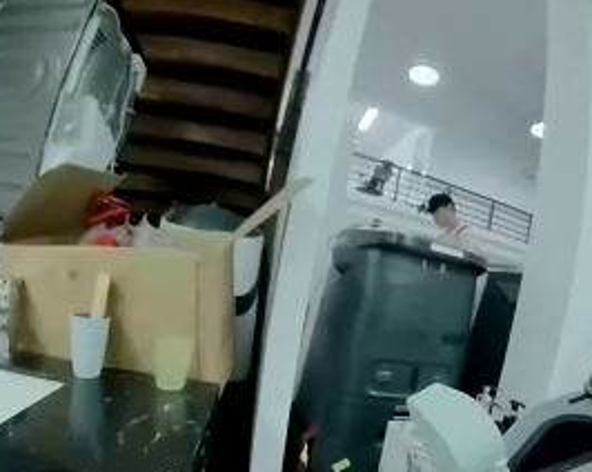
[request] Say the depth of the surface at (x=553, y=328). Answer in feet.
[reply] 2.7ft
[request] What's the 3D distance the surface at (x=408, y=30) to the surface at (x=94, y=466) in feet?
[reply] 17.0ft
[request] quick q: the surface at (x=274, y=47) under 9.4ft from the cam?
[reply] yes
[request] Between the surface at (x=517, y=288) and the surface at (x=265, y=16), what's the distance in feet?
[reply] 6.1ft
